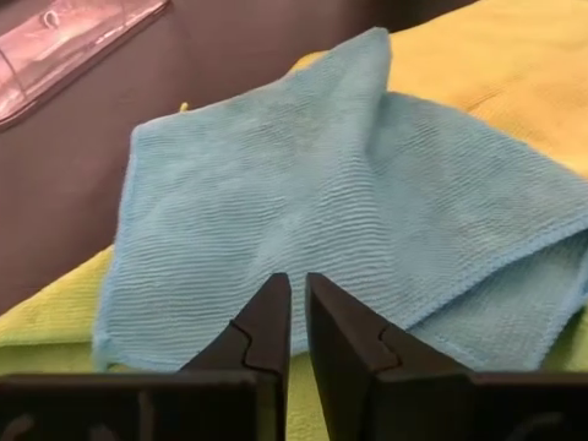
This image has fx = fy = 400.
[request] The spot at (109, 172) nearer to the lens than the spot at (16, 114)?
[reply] Yes.
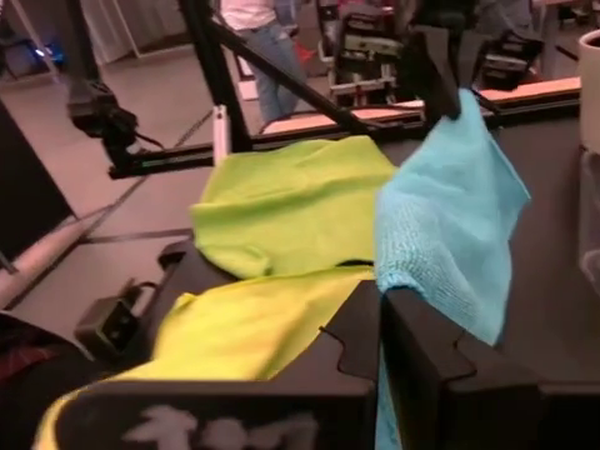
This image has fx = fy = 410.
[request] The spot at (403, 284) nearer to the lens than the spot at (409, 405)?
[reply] No.
